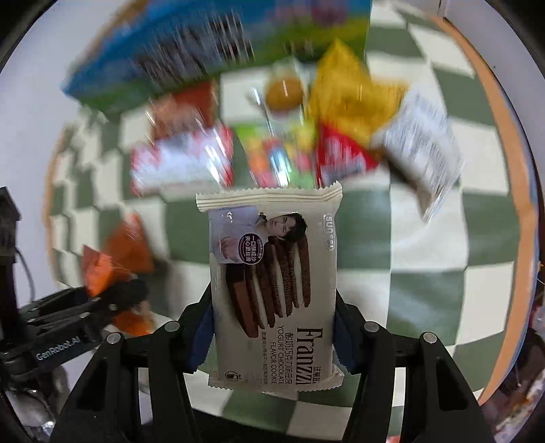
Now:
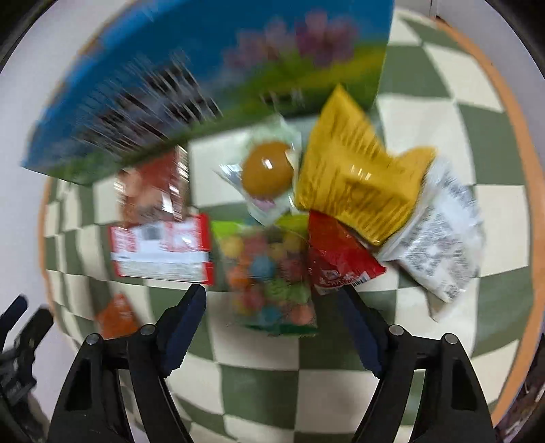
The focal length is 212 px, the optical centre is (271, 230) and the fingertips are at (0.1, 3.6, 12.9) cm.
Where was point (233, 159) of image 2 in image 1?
[257, 87]
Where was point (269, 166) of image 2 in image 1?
[286, 89]
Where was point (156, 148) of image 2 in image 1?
[193, 80]
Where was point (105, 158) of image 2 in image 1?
[146, 86]
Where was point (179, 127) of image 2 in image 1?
[218, 63]
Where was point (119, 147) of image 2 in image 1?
[164, 75]
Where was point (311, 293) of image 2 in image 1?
[317, 179]
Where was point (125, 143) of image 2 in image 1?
[170, 73]
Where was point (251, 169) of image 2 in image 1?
[272, 91]
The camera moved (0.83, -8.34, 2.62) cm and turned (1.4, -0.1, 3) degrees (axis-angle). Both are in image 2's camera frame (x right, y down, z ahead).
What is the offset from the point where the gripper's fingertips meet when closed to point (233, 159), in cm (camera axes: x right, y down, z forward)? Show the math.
In image 1: (257, 87)
Lens distortion: too large to triangulate
Estimated depth ≈ 15.5 cm
Right of the camera ≈ -2.9 cm
Down from the camera ≈ -5.4 cm
Offset = (right, down, depth) − fingertips = (-2.9, -5.4, 15.5) − (0.1, 3.6, 12.9) = (-3.0, -9.0, 2.6) cm
Would closing now pinch that exact spot? no
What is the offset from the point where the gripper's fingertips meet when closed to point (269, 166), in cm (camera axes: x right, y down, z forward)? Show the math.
In image 1: (286, 89)
Lens distortion: too large to triangulate
Estimated depth ≈ 14.0 cm
Right of the camera ≈ -0.1 cm
Down from the camera ≈ -4.4 cm
Offset = (right, down, depth) − fingertips = (-0.1, -4.4, 14.0) − (0.1, 3.6, 12.9) = (-0.2, -8.0, 1.1) cm
Would closing now pinch that exact spot? no
